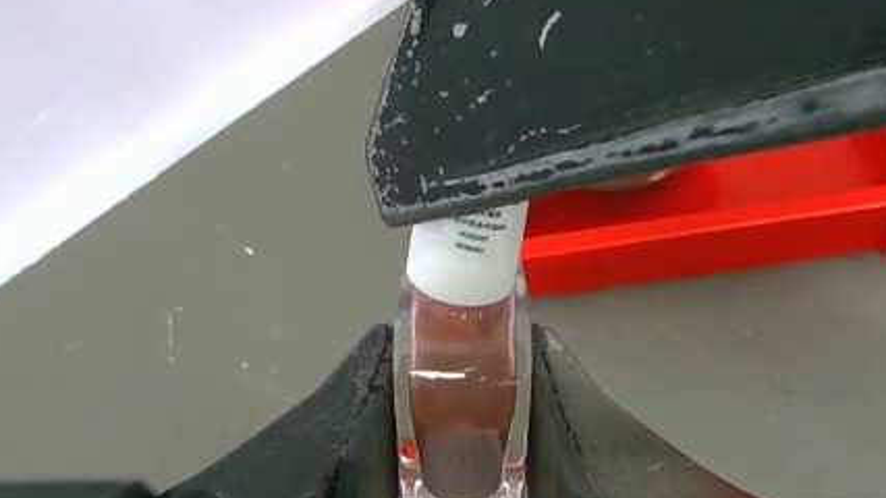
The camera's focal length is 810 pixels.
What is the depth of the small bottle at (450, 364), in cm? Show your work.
Real size ≈ 2.0 cm
Endpoints: (395, 364), (530, 364)
Size in pixels = 530 − 395 = 135 px
Depth = focal length × real size / size in pixels = 810 × 2.0 / 135 = 12.0 cm
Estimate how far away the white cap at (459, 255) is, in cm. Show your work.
Real size ≈ 1.6 cm
Endpoints: (409, 255), (519, 255)
Size in pixels = 519 − 409 = 110 px
Depth = focal length × real size / size in pixels = 810 × 1.6 / 110 = 11.8 cm
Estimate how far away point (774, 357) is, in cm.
47.1
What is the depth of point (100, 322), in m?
0.571
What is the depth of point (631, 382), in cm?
47.8
